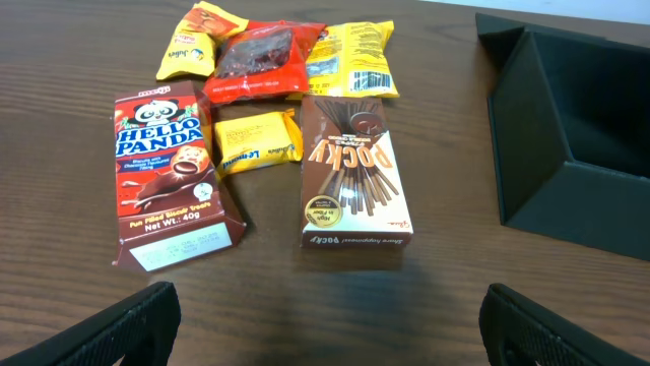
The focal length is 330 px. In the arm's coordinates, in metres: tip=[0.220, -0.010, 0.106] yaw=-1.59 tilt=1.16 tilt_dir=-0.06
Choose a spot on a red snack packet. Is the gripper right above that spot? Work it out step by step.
Red snack packet: pixel (260, 71)
Spot straight below the gripper: below the image
Offset right in the image ~ -0.057 m
Offset up in the image ~ 0.243 m
Image right, in the arm's axes = (cos(yaw), sin(yaw)) = (cos(-1.59), sin(-1.59)) = (-0.019, -1.000)
Image up, in the arm's axes = (-sin(yaw), cos(yaw)) = (1.000, -0.019)
Move = offset right * image right + offset up * image up = -0.057 * (-0.019, -1.000) + 0.243 * (1.000, -0.019) = (0.244, 0.052) m
New position = tip + move = (0.220, -0.010) + (0.244, 0.052) = (0.464, 0.042) m
Length of the move = sqrt(0.244**2 + 0.052**2) = 0.249 m
Lined up (within 0.02 m)? 0.249 >= 0.02, so no
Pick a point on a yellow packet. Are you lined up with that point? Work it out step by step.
Yellow packet: pixel (258, 138)
Spot straight below the gripper: below the image
Offset right in the image ~ -0.047 m
Offset up in the image ~ 0.163 m
Image right, in the arm's axes = (cos(yaw), sin(yaw)) = (cos(-1.59), sin(-1.59)) = (-0.019, -1.000)
Image up, in the arm's axes = (-sin(yaw), cos(yaw)) = (1.000, -0.019)
Move = offset right * image right + offset up * image up = -0.047 * (-0.019, -1.000) + 0.163 * (1.000, -0.019) = (0.164, 0.044) m
New position = tip + move = (0.220, -0.010) + (0.164, 0.044) = (0.384, 0.034) m
Length of the move = sqrt(0.164**2 + 0.044**2) = 0.170 m
Lined up (within 0.02 m)? 0.170 >= 0.02, so no
